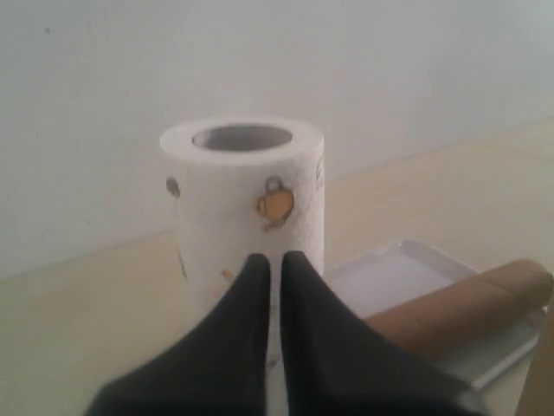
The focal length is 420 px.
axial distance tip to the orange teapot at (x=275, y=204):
0.072 meters
